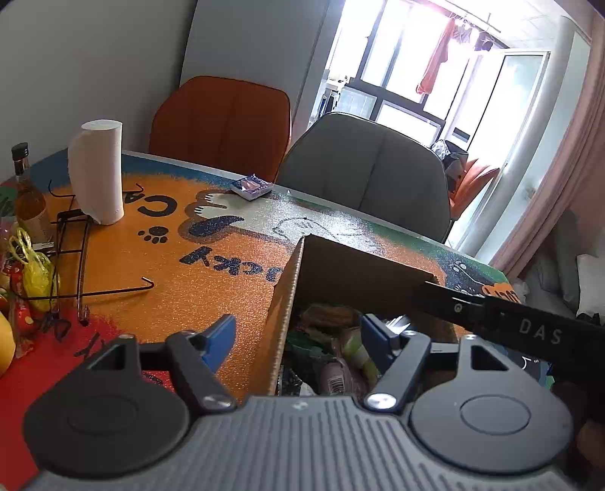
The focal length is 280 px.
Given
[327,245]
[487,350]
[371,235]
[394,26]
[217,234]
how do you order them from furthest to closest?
[394,26], [371,235], [217,234], [327,245], [487,350]

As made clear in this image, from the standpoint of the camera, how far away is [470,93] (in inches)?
89.58

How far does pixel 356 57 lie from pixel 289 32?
7.587 feet

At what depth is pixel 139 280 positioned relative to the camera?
0.942 ft

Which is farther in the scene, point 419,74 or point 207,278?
point 419,74

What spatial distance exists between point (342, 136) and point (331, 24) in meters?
0.43

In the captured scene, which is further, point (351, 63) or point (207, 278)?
point (351, 63)

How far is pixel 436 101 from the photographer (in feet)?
8.38

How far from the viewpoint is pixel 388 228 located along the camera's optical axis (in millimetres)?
558

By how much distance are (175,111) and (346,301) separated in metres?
0.81

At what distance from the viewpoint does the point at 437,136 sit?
2.73 metres

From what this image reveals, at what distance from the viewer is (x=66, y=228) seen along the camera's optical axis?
0.30 m

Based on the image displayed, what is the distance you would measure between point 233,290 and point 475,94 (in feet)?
10.42

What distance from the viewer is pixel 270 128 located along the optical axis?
789mm

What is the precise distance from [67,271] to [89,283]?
3.8cm

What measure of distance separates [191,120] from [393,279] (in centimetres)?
79.6

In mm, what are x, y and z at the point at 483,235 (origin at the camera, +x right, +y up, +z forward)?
(1309, 131, 1703)

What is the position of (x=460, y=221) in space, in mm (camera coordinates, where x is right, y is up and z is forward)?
(1287, 256, 1988)

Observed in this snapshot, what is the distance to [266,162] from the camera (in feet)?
2.68

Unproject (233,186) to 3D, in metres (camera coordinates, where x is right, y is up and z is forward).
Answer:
(-0.119, 0.121, 0.487)

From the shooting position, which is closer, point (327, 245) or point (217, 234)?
point (327, 245)

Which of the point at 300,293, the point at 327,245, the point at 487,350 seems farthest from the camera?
the point at 300,293

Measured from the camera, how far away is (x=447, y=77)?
7.739ft
